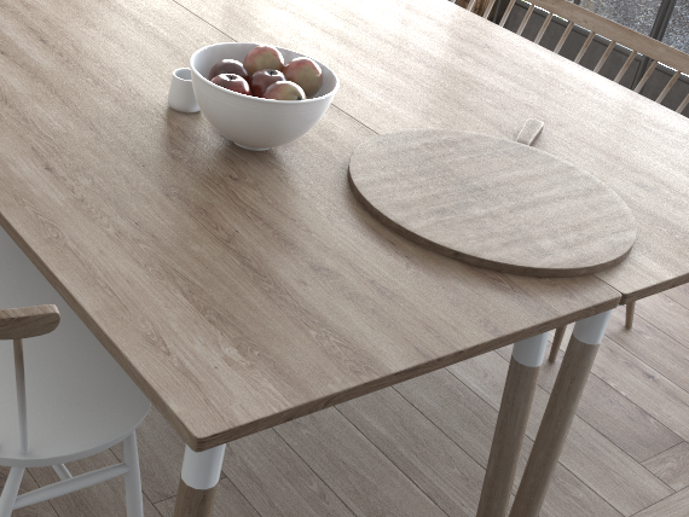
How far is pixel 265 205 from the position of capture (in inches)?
80.7

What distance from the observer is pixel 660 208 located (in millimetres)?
2388

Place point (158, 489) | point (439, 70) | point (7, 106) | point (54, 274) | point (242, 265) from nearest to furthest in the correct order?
point (54, 274), point (242, 265), point (7, 106), point (158, 489), point (439, 70)

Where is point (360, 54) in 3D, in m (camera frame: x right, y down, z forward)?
(0.04, -0.55, 2.88)

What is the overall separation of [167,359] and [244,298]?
223mm

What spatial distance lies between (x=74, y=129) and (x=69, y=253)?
0.49 m

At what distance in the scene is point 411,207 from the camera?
2.12 m

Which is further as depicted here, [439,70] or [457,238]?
[439,70]

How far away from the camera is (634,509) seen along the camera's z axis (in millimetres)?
2690

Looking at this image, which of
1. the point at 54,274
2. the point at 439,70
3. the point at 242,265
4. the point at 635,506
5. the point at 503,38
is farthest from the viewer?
the point at 503,38

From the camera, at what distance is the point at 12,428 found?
5.91ft

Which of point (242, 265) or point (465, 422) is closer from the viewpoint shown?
point (242, 265)

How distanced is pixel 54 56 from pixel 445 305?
1.20 metres

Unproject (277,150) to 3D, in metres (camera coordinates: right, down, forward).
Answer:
(-0.14, -0.23, 2.27)

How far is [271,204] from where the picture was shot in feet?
6.75

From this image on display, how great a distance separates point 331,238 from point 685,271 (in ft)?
2.31

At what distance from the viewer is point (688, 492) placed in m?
2.79

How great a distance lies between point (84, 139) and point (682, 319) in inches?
85.2

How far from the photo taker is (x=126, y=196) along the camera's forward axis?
6.48 ft

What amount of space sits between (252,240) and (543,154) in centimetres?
85

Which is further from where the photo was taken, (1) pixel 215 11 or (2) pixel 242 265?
(1) pixel 215 11

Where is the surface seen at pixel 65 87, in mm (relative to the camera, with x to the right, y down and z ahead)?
(-626, -384, 2343)

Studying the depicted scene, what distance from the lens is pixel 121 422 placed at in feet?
6.15
